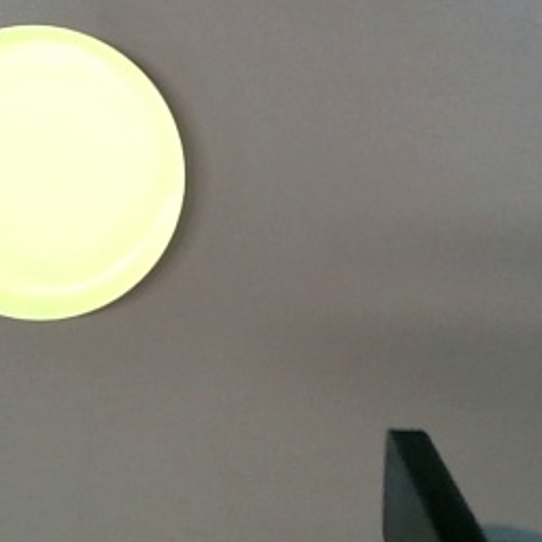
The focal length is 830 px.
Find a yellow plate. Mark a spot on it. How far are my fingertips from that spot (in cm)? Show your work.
Where the fingertips would meet: at (153, 449), depth ≈ 16.4 cm
Yellow plate: at (35, 145), depth ≈ 52.5 cm
Ahead = object depth − fingertip depth = 52.5 − 16.4 = 36.1 cm
Right of the fingertips ≈ -9.9 cm
Down from the fingertips ≈ -6.3 cm
Total distance = √(ahead² + right² + down²) = √(36.1² + (-9.9)² + (-6.3)²) = 38.0 cm
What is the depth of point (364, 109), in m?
0.522
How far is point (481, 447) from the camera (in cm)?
53.6
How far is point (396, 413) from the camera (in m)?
0.536
